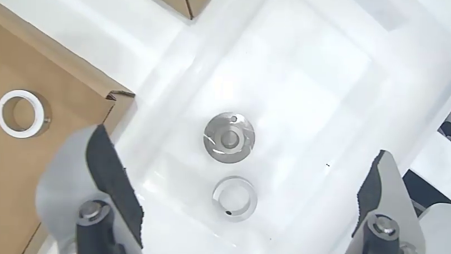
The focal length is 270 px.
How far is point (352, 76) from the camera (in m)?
0.304
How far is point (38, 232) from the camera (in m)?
0.236
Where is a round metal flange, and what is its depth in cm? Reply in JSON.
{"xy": [228, 139], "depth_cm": 27.8}
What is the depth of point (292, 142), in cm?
30.5
